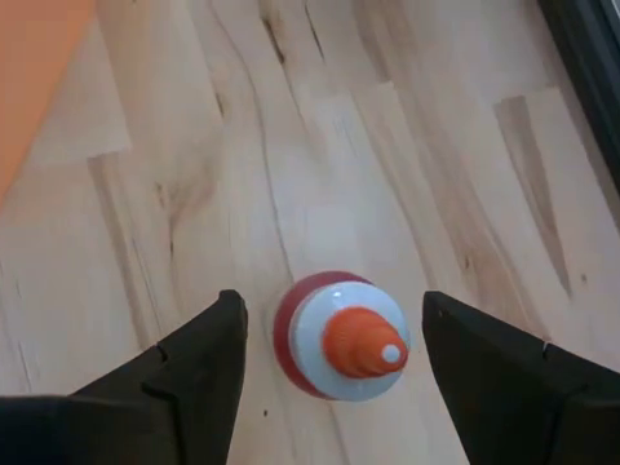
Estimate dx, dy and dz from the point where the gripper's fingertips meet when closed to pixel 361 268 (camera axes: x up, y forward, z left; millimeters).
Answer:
(3, 86, -17)

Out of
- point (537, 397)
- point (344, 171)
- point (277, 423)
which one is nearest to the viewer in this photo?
point (537, 397)

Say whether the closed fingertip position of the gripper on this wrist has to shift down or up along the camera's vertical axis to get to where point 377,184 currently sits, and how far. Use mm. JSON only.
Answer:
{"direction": "up", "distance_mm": 42}

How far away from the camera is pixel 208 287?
0.18 metres

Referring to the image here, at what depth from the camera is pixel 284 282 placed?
19.0cm

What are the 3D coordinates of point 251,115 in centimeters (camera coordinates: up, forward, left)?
(5.6, 20.1, 2.8)

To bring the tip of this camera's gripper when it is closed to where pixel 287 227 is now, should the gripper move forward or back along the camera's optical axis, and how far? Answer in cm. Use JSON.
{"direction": "forward", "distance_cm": 8.5}

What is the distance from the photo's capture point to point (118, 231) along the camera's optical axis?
7.21 inches

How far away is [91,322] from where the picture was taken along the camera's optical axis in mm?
175

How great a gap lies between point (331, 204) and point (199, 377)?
138 mm

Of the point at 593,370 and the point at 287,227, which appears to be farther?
the point at 287,227

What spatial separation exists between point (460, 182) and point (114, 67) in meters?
0.18

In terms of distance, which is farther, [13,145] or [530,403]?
[13,145]

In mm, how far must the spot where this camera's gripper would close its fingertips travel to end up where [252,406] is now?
94

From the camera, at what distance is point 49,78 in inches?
7.48

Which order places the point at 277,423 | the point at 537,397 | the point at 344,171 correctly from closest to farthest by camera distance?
1. the point at 537,397
2. the point at 277,423
3. the point at 344,171

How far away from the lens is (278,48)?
20.8cm

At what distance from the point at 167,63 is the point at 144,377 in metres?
0.18

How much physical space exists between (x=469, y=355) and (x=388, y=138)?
0.470 ft

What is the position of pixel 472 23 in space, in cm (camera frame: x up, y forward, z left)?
(11.2, 22.6, -8.7)

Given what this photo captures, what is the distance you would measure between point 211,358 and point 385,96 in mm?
174

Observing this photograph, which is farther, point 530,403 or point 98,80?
point 98,80

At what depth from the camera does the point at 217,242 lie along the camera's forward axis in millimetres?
188

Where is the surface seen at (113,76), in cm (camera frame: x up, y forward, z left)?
(7.4, 19.5, 9.3)

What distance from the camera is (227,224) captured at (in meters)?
0.19

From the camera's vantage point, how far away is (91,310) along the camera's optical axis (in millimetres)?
176

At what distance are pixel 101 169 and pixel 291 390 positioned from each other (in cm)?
13.1
